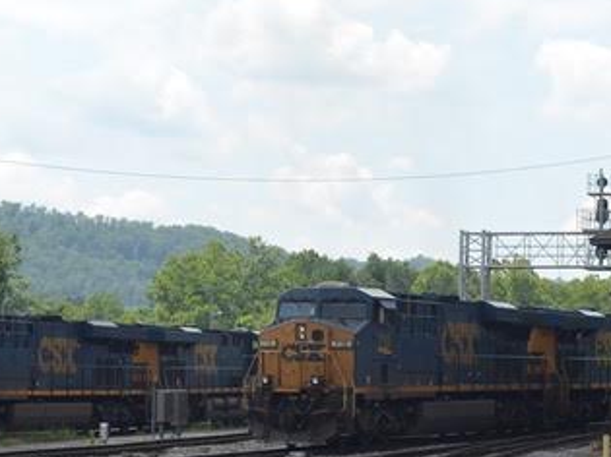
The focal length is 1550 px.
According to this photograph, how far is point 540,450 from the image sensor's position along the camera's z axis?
40.6m

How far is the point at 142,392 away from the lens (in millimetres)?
53696

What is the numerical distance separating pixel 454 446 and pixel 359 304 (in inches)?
195

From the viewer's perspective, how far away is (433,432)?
42.7 meters

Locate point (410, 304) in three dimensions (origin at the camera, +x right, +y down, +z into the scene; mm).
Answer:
(2780, 2041, 41273)

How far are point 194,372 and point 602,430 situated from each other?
1499 cm

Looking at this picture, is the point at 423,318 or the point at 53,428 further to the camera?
the point at 53,428

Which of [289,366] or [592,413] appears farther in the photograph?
[592,413]

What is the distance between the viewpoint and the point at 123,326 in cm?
5266

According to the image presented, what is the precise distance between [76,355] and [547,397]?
1526cm

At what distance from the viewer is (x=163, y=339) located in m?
54.6

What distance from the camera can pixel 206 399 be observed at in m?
57.4

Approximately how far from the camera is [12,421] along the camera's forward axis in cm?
4690

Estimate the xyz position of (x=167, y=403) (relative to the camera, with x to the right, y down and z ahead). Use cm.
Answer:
(-451, 575, 5045)

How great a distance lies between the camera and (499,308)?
46.0 meters

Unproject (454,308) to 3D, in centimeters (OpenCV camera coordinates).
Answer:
(422, 228, 4395)

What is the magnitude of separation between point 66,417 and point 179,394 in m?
3.68

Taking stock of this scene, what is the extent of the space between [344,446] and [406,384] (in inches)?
91.5

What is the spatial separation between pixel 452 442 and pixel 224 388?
16.6 metres

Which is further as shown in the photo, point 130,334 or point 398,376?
point 130,334

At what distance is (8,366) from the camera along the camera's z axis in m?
46.6
